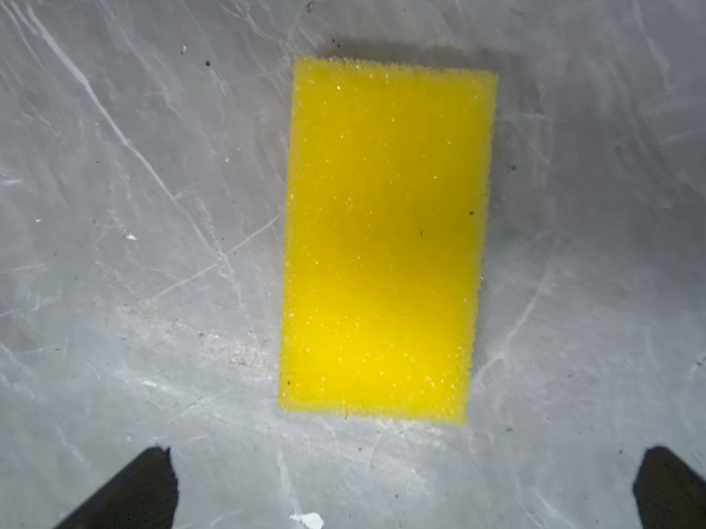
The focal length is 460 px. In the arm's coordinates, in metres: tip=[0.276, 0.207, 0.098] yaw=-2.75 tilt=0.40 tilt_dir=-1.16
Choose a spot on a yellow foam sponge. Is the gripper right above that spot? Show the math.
Yellow foam sponge: pixel (388, 167)
Going straight down, the gripper lands at: (418, 352)
Offset right in the picture: about -0.012 m
Offset up in the picture: about 0.061 m
Picture right, in the arm's axes = (cos(yaw), sin(yaw)) = (cos(-2.75), sin(-2.75)) = (-0.924, -0.382)
Picture up, in the arm's axes = (-sin(yaw), cos(yaw)) = (0.382, -0.924)
Move = offset right * picture right + offset up * picture up = -0.012 * (-0.924, -0.382) + 0.061 * (0.382, -0.924) = (0.034, -0.052) m
New position = tip + move = (0.276, 0.207) + (0.034, -0.052) = (0.310, 0.155) m
Distance to move = sqrt(0.034^2 + (-0.052)^2) = 0.062 m
Lined up (within 0.02 m)? 0.062 >= 0.02, so no
